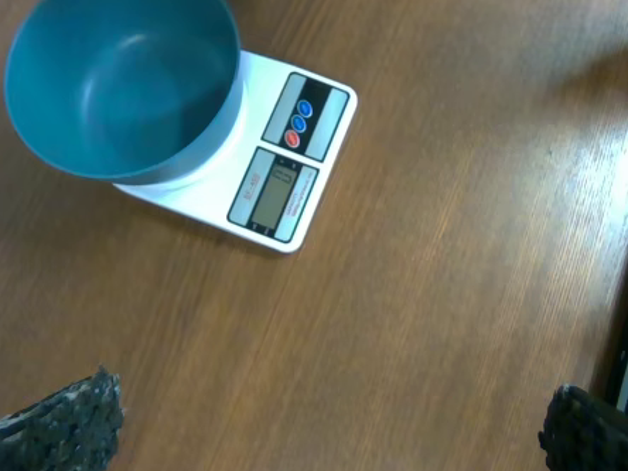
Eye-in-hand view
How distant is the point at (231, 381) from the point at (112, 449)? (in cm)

28.1cm

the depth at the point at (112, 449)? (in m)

0.096m

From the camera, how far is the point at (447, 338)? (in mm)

353mm

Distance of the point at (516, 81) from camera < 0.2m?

nope

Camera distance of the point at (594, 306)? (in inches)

13.6in

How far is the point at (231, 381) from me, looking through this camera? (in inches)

14.4in

